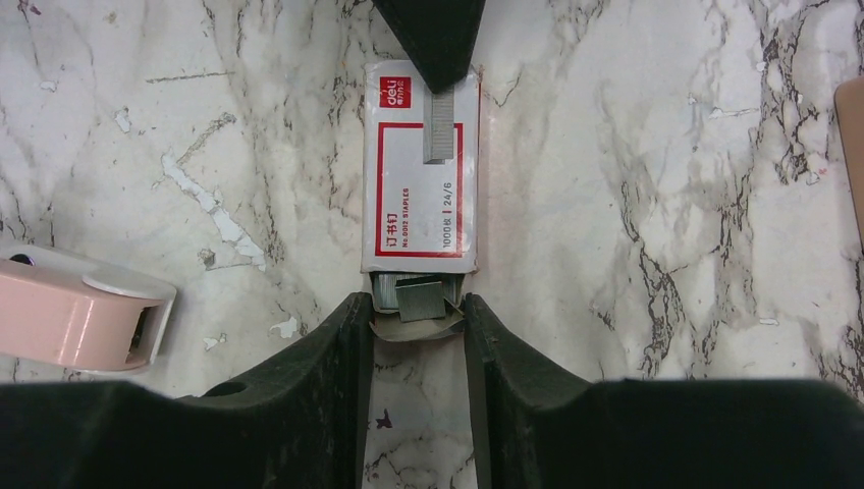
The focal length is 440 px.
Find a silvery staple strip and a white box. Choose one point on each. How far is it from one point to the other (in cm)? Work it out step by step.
Silvery staple strip: at (439, 101), depth ≈ 14.0 cm
White box: at (421, 196), depth ≈ 13.8 cm
Gap across the image ≈ 3.1 cm
Depth gap = 14.0 - 13.8 = 0.2 cm
Total distance = √(gap across the image² + depth gap²) = √(3.1² + 0.2²) = 3.1 cm
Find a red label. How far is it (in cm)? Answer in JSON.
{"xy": [394, 84], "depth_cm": 14.0}
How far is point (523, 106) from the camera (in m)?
0.156
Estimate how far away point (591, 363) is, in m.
0.152
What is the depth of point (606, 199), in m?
0.154
